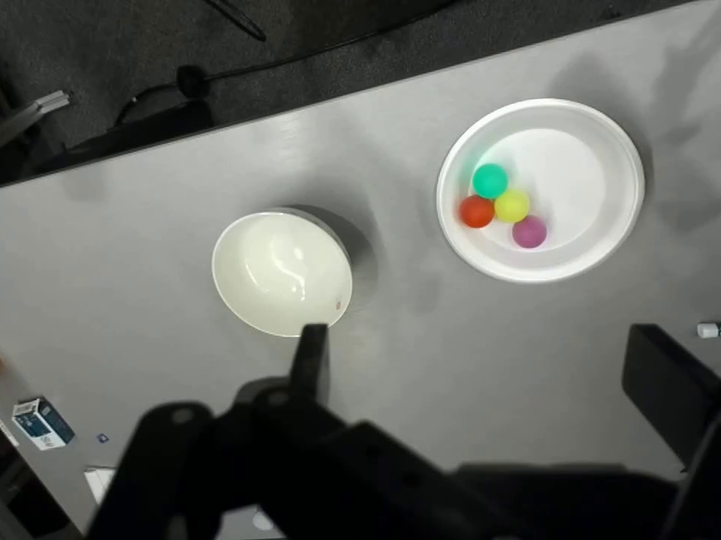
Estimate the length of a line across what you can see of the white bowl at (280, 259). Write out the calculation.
Physical span ~ 16.8 cm
Opposite edges: (219, 293), (345, 251)
Span in pixels = sqrt((345 - 219)**2 + (293 - 251)**2) = 133 px
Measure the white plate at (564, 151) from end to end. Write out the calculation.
Physical span ~ 22.3 cm
Opposite edges: (437, 190), (644, 190)
Span in pixels = 644 - 437 = 207 px
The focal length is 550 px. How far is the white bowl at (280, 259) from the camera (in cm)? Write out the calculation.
Depth = focal length * physical span / span in pixels = 550 * 16.8 / 133 = 69.5 cm
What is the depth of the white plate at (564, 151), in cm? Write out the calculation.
Depth = focal length * physical span / span in pixels = 550 * 22.3 / 207 = 59.3 cm
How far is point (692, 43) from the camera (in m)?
0.547
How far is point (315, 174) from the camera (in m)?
0.677
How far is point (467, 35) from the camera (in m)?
1.265
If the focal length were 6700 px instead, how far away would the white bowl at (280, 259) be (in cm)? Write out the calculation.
Depth = focal length * physical span / span in pixels = 6700 * 16.8 / 133 = 846.3 cm
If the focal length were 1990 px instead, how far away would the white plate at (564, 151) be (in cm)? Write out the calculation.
Depth = focal length * physical span / span in pixels = 1990 * 22.3 / 207 = 214.4 cm
